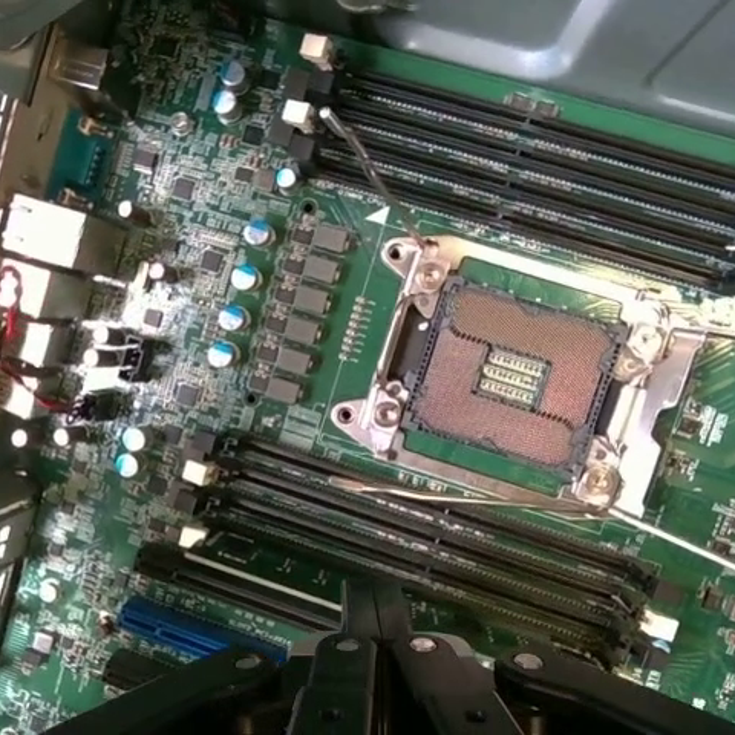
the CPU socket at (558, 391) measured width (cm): 8.4
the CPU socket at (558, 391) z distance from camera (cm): 19.2
